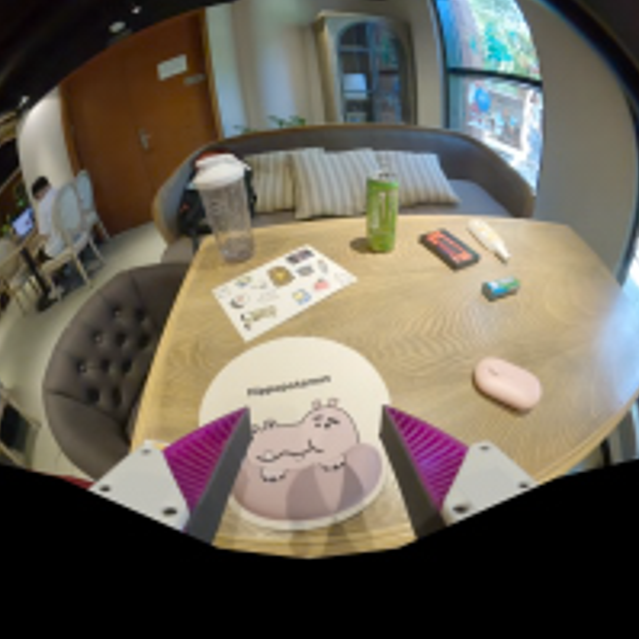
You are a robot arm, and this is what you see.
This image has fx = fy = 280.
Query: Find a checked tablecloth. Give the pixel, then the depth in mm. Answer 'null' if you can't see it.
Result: null
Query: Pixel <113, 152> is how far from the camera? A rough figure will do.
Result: 2003 millimeters from the camera.
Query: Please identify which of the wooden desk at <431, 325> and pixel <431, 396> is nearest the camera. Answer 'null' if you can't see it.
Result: Should be pixel <431, 396>.
